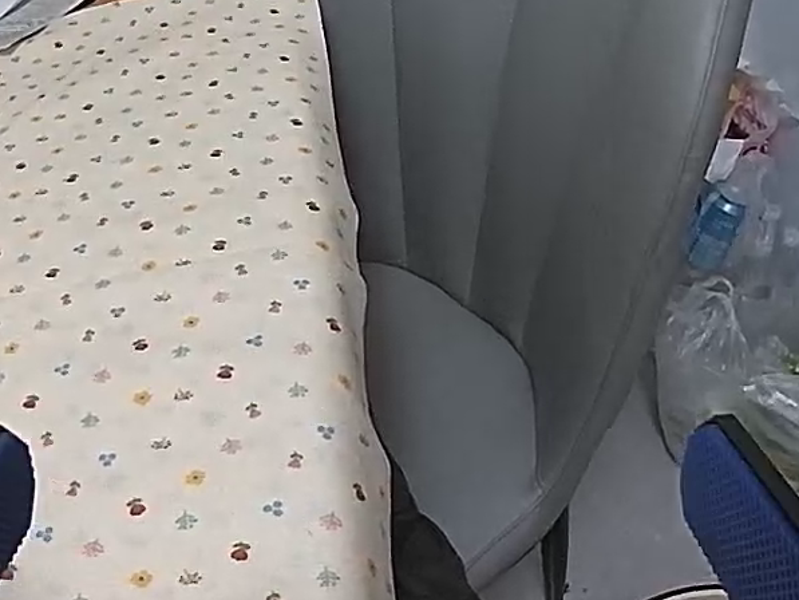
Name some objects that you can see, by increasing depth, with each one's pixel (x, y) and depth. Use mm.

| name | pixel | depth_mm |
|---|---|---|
| blue can | [718, 220] | 1042 |
| clear plastic bottle | [750, 260] | 1092 |

